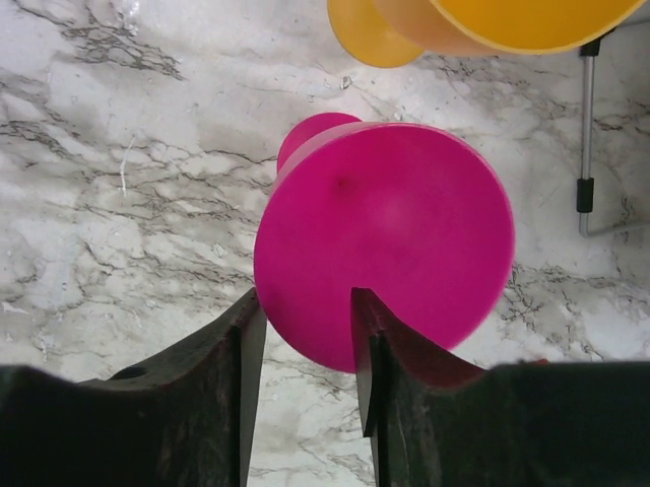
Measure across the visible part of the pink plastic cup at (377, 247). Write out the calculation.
True size ≈ 8.1 cm
Endpoints: (259, 230), (510, 266)
Apparent size = √((510 - 259)² + (266 - 230)²) = 254 px
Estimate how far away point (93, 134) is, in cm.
25.3
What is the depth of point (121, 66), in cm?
24.1
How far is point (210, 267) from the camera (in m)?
0.29
